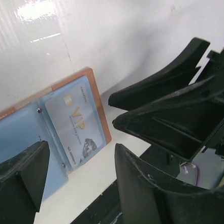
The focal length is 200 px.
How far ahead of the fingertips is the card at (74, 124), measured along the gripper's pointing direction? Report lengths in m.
around 0.06 m
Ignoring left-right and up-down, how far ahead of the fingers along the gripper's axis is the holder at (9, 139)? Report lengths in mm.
around 19 mm
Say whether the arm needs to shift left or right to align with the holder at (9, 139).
left
